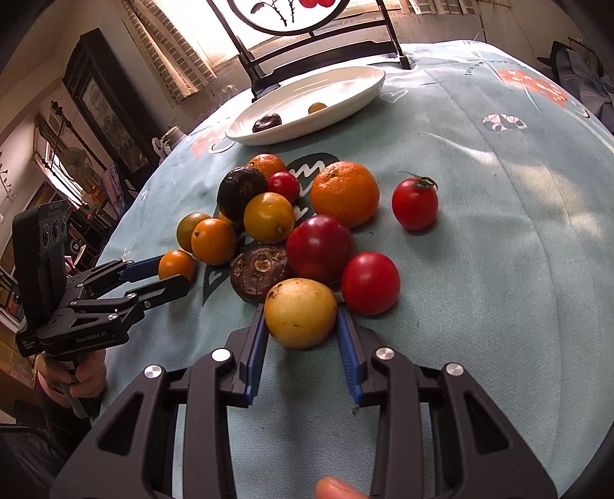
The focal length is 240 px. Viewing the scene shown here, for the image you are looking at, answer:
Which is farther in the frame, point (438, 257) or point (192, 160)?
point (192, 160)

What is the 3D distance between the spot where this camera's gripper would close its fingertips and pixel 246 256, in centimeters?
5.4

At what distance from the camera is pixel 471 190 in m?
0.128

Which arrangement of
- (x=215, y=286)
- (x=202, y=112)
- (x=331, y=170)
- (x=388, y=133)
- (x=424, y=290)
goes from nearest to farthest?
(x=424, y=290), (x=331, y=170), (x=215, y=286), (x=388, y=133), (x=202, y=112)

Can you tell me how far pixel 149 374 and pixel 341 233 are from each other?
109 mm

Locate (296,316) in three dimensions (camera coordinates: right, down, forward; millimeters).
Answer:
(-3, 29, 102)

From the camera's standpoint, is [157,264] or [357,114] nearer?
[157,264]

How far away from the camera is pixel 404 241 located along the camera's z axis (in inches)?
5.27

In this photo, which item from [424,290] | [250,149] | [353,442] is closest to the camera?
[353,442]

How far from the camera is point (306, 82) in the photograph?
0.370m

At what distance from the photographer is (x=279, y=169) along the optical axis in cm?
20.5

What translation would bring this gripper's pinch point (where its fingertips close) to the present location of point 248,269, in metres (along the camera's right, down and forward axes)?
(-0.036, -0.025, 0.015)

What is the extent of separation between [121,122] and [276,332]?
70.82 inches

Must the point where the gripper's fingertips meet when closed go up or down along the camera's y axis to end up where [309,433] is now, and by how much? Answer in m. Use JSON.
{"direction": "down", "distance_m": 0.053}

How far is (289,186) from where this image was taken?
187mm

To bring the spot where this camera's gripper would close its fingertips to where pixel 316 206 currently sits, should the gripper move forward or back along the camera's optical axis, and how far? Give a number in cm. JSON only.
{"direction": "forward", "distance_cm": 2.0}

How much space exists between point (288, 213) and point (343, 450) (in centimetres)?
14.7

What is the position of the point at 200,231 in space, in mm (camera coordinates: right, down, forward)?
(-80, -15, 171)

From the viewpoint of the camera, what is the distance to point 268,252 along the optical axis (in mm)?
150

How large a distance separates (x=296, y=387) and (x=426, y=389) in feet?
0.229

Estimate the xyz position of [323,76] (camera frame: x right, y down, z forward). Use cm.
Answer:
(3.7, -32.6, 35.5)

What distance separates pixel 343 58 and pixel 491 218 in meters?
0.495

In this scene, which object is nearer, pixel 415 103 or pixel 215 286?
pixel 215 286

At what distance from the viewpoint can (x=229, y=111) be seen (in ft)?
1.761

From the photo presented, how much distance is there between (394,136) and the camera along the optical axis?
0.645 feet

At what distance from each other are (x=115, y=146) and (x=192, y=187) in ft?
5.753

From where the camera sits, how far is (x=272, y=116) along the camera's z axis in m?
0.283
